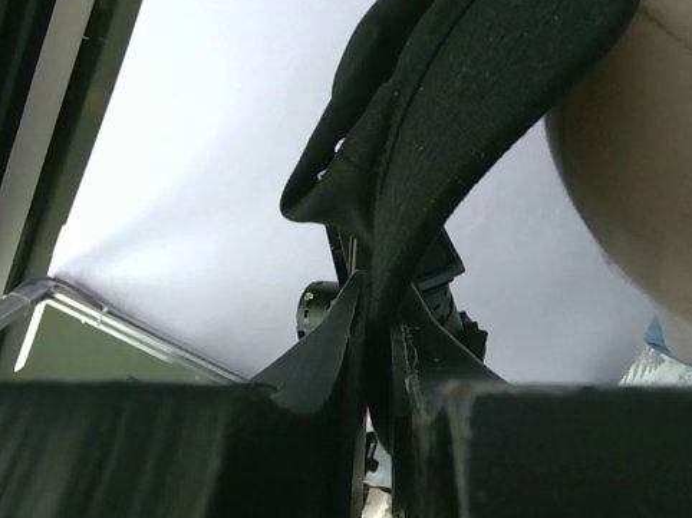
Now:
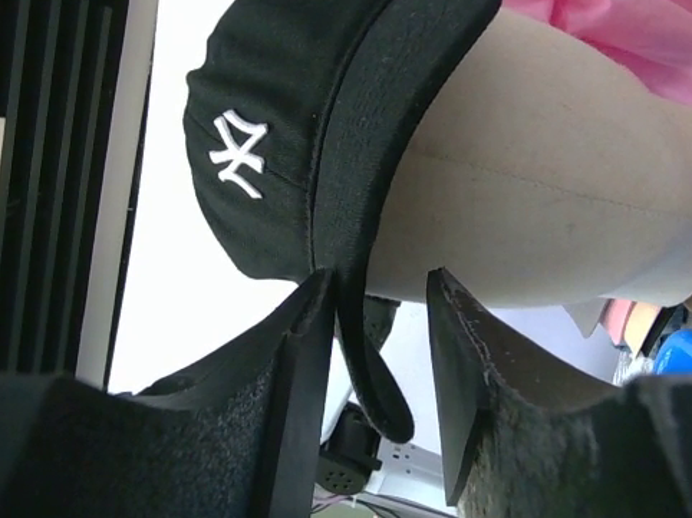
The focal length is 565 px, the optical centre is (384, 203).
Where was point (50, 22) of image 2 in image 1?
out of view
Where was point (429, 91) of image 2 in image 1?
moved
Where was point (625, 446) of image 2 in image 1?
on the gripper
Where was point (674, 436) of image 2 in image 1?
on the gripper
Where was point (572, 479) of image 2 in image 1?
on the gripper
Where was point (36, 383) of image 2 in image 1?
on the gripper
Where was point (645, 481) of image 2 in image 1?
on the gripper
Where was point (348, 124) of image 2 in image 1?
moved
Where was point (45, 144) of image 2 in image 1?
out of view
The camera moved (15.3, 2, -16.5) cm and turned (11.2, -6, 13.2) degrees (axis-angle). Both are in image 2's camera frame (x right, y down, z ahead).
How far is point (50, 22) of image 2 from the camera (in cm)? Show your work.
In image 1: out of view, so can't triangulate
Depth ~ 213.9 cm
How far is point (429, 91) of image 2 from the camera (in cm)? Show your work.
In image 1: it moved, so can't triangulate
Depth ~ 13.7 cm
